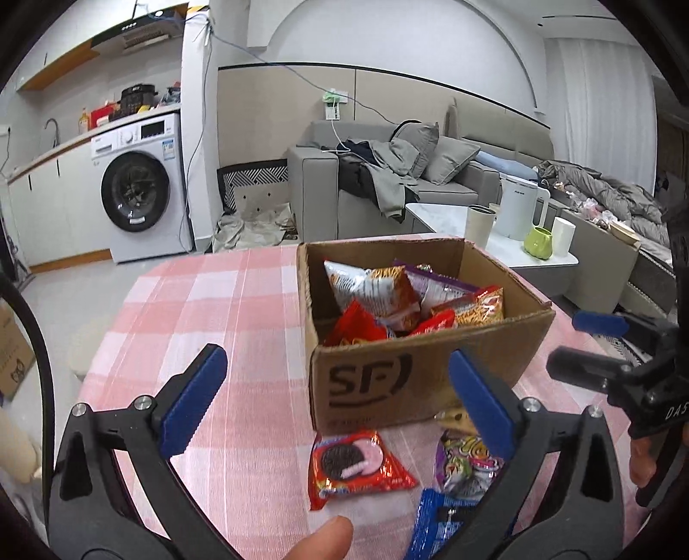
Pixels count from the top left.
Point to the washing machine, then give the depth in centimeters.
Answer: <142, 190>, 127.9 centimeters
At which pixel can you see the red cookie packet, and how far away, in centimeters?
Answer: <358, 468>, 15.2 centimeters
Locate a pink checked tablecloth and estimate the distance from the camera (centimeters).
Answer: <224, 310>, 34.6 centimeters
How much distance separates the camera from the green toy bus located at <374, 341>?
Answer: not in view
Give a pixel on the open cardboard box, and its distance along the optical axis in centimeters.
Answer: <414, 375>, 16.5 centimeters
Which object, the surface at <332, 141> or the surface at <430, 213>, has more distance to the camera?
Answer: the surface at <332, 141>
